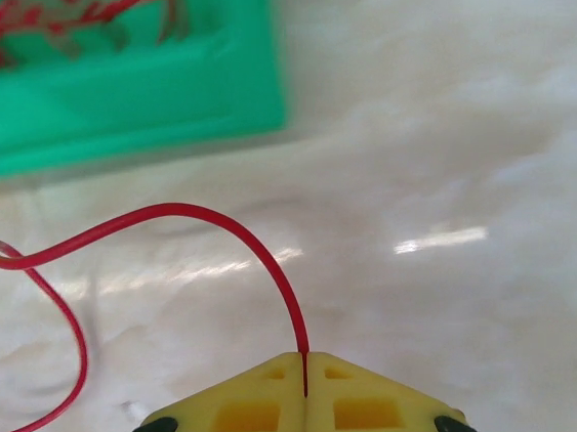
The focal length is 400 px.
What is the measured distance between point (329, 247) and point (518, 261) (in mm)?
63

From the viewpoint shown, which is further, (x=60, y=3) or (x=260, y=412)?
(x=60, y=3)

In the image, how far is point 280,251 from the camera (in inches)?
5.50

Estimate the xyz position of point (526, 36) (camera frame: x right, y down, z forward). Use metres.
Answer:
(0.081, -0.061, 0.134)

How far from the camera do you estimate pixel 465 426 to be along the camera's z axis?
0.060m

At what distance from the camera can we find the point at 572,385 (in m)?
0.128

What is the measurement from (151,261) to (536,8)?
159 mm

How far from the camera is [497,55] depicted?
0.441ft

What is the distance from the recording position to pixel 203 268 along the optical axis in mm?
142

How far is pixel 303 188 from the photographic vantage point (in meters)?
0.140

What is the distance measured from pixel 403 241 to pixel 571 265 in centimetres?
5.6

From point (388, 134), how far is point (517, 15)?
0.194 feet

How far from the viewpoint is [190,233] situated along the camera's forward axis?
0.143 meters

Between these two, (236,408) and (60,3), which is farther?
(60,3)

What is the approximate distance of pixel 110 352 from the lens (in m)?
0.145

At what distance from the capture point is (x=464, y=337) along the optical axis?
13.2 cm

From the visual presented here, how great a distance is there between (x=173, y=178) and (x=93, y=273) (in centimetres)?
4.5

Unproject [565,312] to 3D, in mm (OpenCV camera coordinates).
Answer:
(92, 32, 129)

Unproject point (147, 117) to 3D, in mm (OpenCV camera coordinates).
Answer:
(-38, -26, 109)

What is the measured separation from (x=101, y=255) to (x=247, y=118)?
79 mm

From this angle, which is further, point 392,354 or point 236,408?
point 392,354
